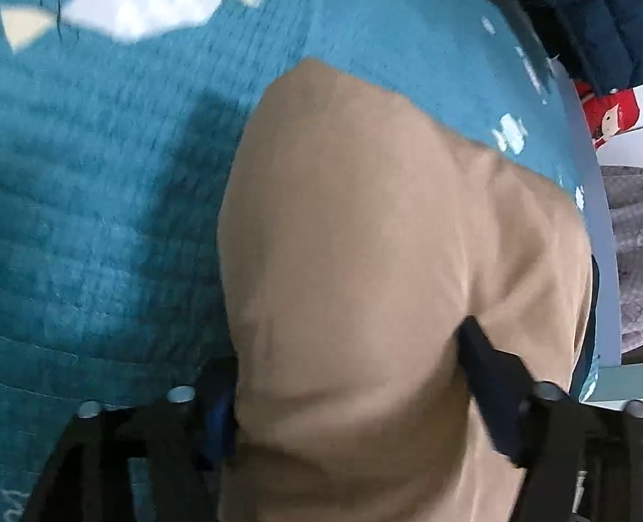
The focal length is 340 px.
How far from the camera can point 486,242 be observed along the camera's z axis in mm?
118

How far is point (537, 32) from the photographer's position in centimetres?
61.5

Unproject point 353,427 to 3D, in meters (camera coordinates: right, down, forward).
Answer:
(0.007, 0.045, 0.084)

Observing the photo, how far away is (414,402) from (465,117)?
0.343 m

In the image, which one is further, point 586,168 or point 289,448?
point 586,168

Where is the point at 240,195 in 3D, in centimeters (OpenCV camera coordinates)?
(-2.5, -2.0, 10.1)

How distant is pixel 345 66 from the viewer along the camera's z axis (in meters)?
0.221

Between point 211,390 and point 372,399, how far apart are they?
44 mm

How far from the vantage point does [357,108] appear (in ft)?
0.325

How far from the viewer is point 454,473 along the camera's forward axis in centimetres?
8.5

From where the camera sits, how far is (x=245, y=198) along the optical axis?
0.326 ft

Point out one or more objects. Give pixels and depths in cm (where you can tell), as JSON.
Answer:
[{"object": "teal blanket", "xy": [58, 187]}, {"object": "beige garment", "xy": [390, 297], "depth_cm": 9.2}]

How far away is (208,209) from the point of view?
5.99 inches

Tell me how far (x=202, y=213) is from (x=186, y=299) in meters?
0.040

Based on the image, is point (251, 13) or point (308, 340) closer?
point (308, 340)

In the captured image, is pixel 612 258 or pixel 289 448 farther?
pixel 612 258

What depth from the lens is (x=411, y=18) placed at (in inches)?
11.78

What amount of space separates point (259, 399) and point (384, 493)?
0.149 ft
